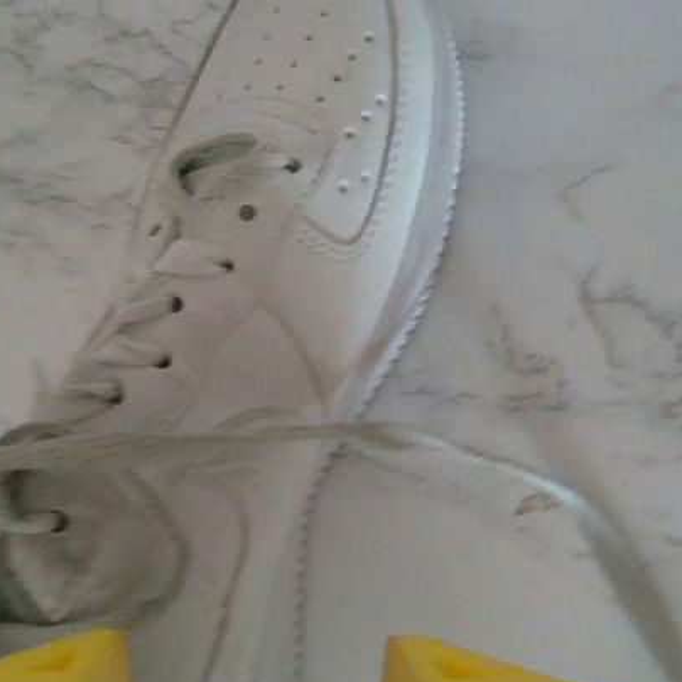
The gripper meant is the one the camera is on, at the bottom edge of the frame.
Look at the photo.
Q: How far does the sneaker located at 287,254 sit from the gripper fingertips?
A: 91 millimeters
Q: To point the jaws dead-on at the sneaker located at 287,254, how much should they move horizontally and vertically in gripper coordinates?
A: right: 6 millimeters, up: 41 millimeters
